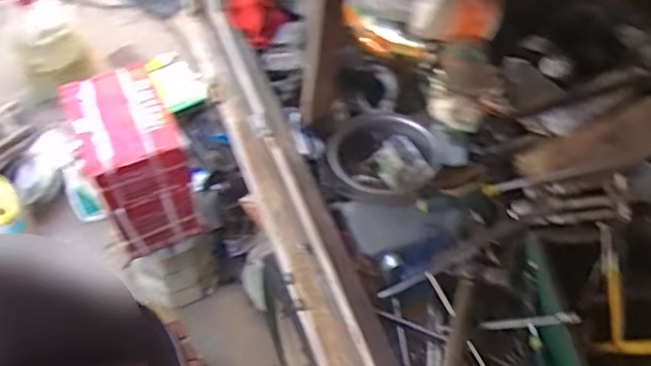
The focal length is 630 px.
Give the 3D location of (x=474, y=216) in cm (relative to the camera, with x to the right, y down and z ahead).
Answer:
(25.5, 5.7, 108.6)

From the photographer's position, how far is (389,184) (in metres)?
1.063

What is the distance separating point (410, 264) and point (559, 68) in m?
0.405

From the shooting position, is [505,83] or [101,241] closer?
[505,83]

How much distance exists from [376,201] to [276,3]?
47.1cm

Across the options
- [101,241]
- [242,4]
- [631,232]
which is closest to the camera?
[631,232]

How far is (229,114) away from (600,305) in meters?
0.759

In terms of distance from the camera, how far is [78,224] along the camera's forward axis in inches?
69.43

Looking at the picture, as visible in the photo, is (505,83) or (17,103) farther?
(17,103)

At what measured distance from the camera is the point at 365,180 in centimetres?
106.8

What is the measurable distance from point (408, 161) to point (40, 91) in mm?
1194

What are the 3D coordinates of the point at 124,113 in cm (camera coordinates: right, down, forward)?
(-42.8, -14.7, 134.4)

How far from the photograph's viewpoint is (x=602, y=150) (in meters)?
1.055

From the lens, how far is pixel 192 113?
1.820m

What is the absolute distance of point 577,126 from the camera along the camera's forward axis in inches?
42.89

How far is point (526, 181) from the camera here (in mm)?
1057

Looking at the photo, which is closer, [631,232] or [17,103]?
[631,232]

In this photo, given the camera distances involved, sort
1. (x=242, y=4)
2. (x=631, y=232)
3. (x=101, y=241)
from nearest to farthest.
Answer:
(x=631, y=232)
(x=242, y=4)
(x=101, y=241)

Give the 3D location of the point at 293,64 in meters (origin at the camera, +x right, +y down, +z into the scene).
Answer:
(-0.061, -0.229, 1.223)

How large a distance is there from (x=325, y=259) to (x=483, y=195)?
0.947 ft

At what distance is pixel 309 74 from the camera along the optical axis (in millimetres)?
1114

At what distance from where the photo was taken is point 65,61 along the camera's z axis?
187.5 cm

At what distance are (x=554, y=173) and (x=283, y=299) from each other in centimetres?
64.5
